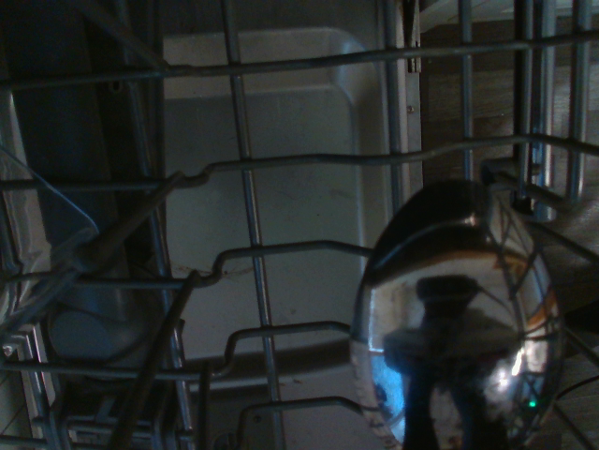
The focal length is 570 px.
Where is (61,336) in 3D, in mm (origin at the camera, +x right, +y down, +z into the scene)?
(-82, 40, 196)

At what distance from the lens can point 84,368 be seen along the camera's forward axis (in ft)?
0.628

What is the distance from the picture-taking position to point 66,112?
0.179 metres

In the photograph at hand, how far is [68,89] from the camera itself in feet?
0.584

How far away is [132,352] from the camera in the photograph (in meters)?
0.200

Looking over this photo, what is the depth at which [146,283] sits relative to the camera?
182 mm

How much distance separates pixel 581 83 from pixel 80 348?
182mm

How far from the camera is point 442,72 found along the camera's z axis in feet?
2.538

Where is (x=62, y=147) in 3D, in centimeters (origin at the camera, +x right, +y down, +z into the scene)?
(-7.5, -2.3, 18.0)

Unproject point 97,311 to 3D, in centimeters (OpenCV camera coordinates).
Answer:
(-6.9, 3.1, 19.5)

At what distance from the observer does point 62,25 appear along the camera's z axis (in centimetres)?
17.7

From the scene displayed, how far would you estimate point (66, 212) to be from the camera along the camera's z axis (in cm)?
18.4

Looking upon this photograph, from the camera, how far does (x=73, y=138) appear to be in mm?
180

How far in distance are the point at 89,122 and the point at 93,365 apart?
3.25 inches
